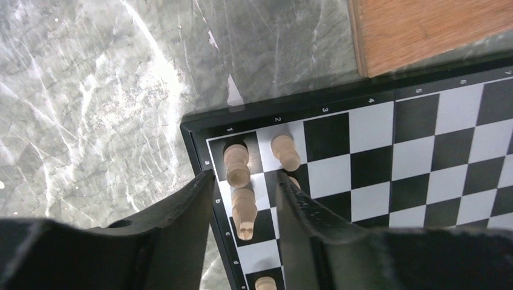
Operator: The board seen at x=405, y=146 is the target. Which way does the small light-tan wooden pawn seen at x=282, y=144 have to move in the image to reach it, right or left?
Robot: Right.
Operator: Please say whether the small light-tan wooden pawn is too wide for gripper fingers that open to 2.4 cm.
Robot: Nope.
